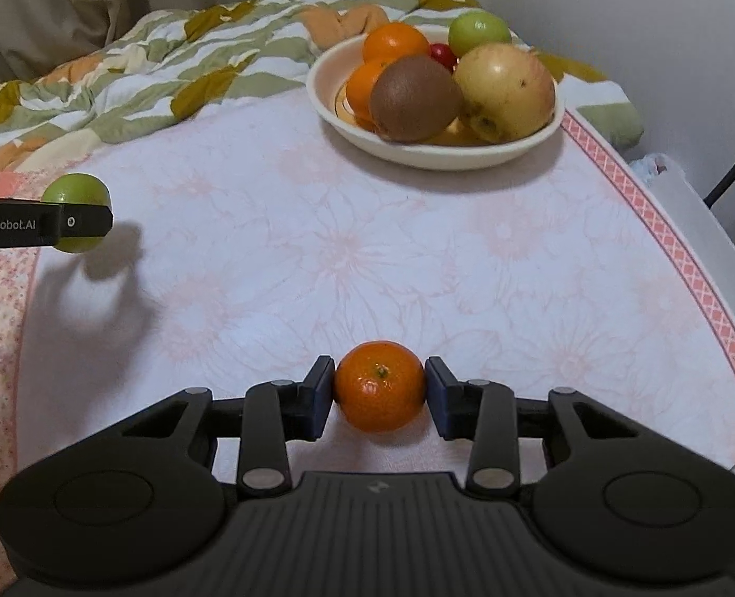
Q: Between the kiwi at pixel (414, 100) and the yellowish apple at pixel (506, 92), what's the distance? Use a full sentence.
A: Measured in 3D, the distance from the kiwi at pixel (414, 100) to the yellowish apple at pixel (506, 92) is 0.060 metres.
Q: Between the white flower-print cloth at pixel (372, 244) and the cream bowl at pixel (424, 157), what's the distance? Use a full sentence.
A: Measured in 3D, the distance from the white flower-print cloth at pixel (372, 244) to the cream bowl at pixel (424, 157) is 0.062 metres.
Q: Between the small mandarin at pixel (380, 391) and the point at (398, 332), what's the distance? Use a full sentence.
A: Measured in 3D, the distance from the small mandarin at pixel (380, 391) to the point at (398, 332) is 0.077 metres.
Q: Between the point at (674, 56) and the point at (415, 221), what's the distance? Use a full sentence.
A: Measured in 3D, the distance from the point at (674, 56) to the point at (415, 221) is 0.734 metres.
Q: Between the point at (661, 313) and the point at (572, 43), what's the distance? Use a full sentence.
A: Measured in 3D, the distance from the point at (661, 313) to the point at (572, 43) is 0.897 metres.
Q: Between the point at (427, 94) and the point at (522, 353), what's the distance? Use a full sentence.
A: Measured in 3D, the distance from the point at (427, 94) to the point at (522, 353) is 0.154 metres.
